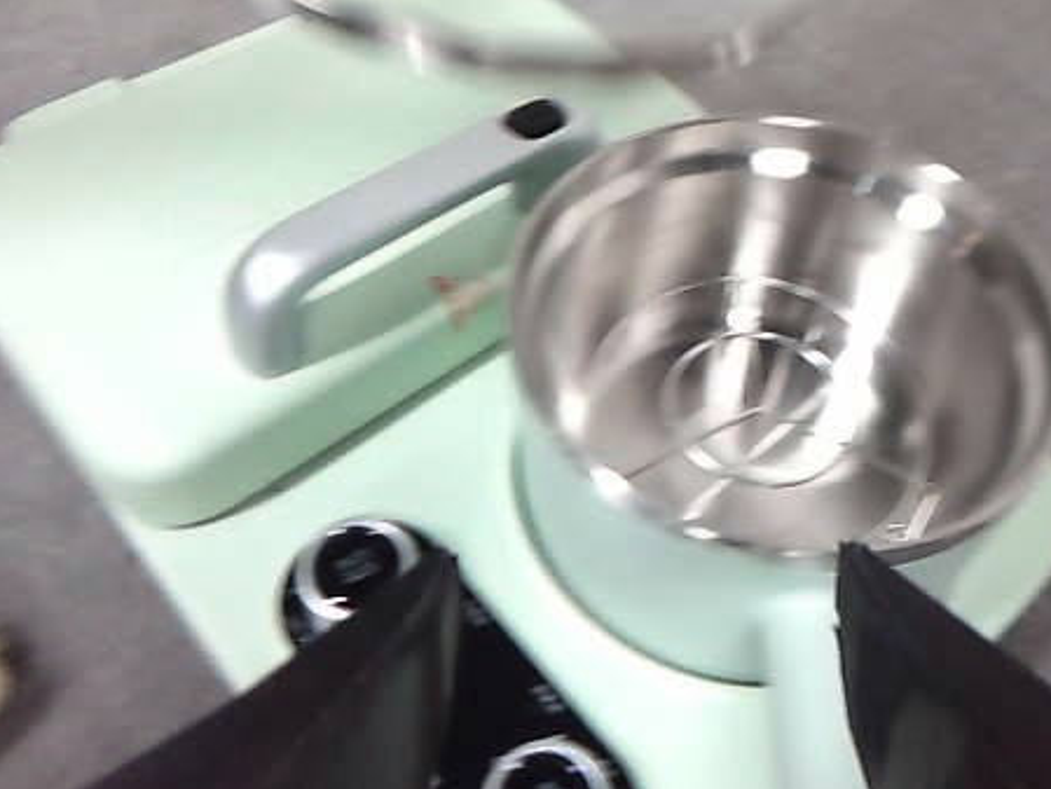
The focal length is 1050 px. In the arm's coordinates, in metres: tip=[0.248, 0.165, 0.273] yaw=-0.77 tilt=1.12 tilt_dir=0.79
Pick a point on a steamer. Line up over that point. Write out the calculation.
Steamer: pixel (792, 333)
Where the gripper would land: below the picture
Error right in the picture ≈ 0.055 m
Error up in the picture ≈ 0.179 m
Picture right, in the arm's axes = (cos(yaw), sin(yaw)) = (cos(-0.77), sin(-0.77)) = (0.718, -0.696)
Picture up, in the arm's axes = (-sin(yaw), cos(yaw)) = (0.696, 0.718)
Move = error right · picture right + error up · picture up = 0.055 · (0.718, -0.696) + 0.179 · (0.696, 0.718) = (0.164, 0.090) m
Goal = tip + move = (0.248, 0.165) + (0.164, 0.090) = (0.412, 0.255) m
Distance to move = √(0.164² + 0.090²) = 0.187 m
Lined up before moving (within 0.02 m)? 0.187 ≥ 0.02, so no
